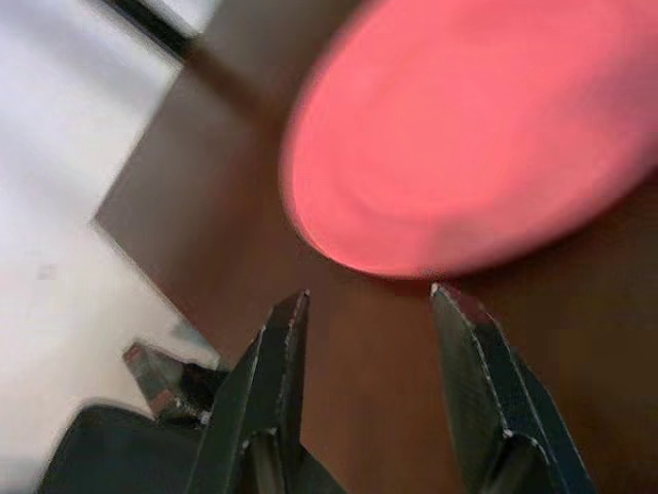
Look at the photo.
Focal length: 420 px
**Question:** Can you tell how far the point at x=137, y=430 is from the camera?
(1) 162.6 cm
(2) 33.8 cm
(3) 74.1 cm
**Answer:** 3

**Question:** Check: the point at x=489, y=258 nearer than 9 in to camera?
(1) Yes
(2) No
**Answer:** 1

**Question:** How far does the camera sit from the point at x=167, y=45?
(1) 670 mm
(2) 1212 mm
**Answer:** 1

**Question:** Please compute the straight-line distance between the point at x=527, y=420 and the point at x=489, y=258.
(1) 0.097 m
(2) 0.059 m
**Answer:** 1

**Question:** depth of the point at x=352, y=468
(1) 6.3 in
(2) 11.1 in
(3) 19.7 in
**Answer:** 1

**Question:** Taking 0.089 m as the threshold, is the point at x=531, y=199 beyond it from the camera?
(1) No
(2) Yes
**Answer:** 2

